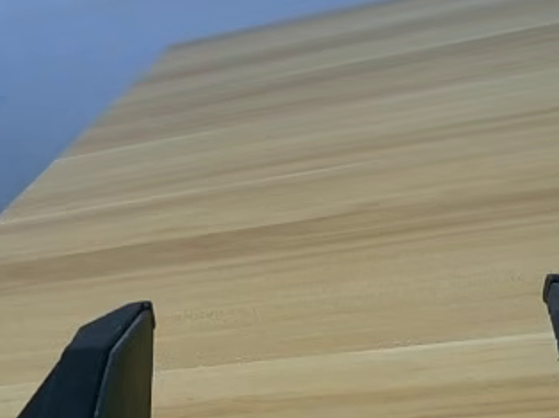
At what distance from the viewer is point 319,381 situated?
29.3 cm

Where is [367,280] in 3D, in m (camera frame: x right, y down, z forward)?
(0.046, 0.037, 0.363)

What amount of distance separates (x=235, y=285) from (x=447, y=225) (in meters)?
0.125

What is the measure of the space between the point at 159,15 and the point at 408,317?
3.190 feet

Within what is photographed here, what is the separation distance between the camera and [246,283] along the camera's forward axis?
388 mm

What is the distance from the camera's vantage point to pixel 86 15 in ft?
3.994

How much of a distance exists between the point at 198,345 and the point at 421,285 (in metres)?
0.114

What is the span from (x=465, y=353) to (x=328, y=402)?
62mm

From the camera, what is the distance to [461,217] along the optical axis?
15.95 inches

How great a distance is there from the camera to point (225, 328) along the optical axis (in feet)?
1.151

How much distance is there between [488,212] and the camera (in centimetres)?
40.6

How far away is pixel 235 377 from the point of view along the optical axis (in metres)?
0.310

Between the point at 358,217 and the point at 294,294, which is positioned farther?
the point at 358,217

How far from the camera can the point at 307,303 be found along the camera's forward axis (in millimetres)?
355

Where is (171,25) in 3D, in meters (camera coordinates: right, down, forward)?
(-0.176, -0.300, 1.192)

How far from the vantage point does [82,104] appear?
4.244 feet

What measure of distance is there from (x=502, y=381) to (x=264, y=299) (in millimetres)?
137

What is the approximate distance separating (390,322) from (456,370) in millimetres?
47

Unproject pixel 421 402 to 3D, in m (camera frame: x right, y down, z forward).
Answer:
(0.056, 0.076, 0.268)

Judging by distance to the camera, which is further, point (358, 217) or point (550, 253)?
point (358, 217)
